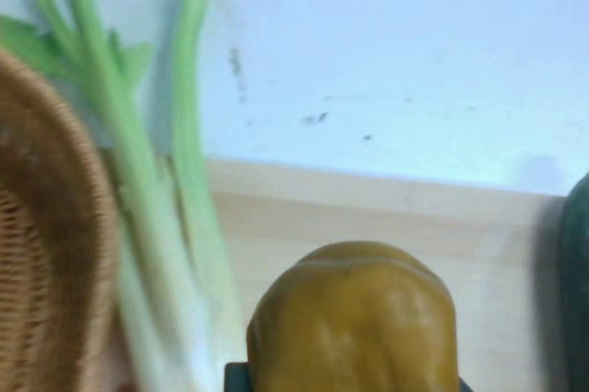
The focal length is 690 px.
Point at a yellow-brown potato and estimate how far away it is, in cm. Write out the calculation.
Location: (353, 336)
Edge pixels: (253, 387), (456, 367)
Span in pixels = sqrt((456 - 253)^2 + (387 - 367)^2) = 204 px
Physical span: about 4.2 cm
Depth = focal length * physical span / span in pixels = 690 * 4.2 / 204 = 14.2 cm
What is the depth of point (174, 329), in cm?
33.8
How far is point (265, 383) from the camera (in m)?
0.146
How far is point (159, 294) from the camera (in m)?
0.341
